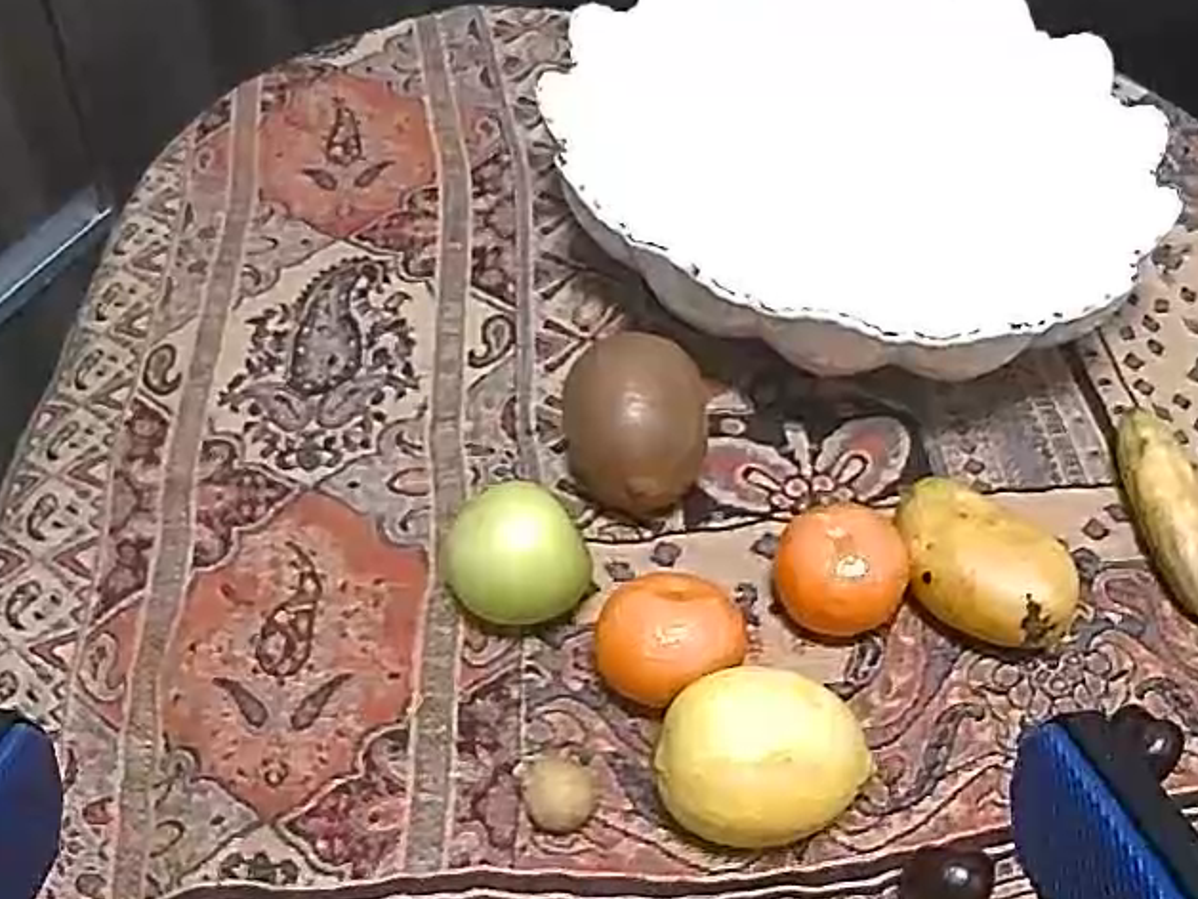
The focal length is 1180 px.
### Edge to edge, how wide is the kiwi at (628, 403)?
4.9 cm.

### Estimate the true distance between the white scalloped bowl at (884, 249) and the lemon at (756, 756).
27.8 cm.

### Need depth of the lemon at (756, 756) from the camera.
31.4 cm.

### Which one is closer up, the kiwi at (628, 403) or the white scalloped bowl at (884, 249)?
The kiwi.

